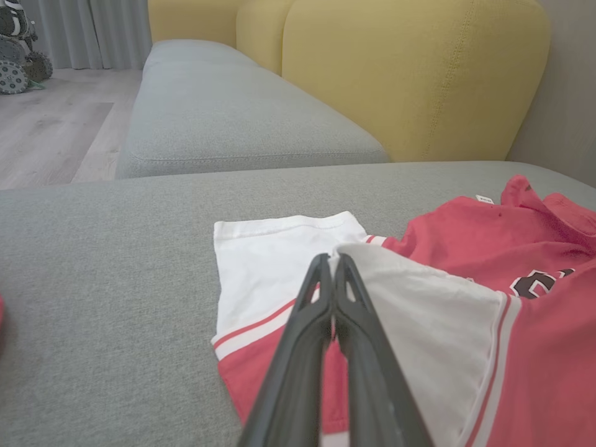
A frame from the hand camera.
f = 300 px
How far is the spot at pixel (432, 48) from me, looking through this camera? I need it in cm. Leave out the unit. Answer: 60.6
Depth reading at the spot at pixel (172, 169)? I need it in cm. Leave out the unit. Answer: 55.2
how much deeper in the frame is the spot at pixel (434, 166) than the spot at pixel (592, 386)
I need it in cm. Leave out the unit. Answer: 33.4
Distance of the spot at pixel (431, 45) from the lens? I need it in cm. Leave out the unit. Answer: 60.6
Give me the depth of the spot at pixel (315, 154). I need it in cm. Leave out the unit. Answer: 63.0
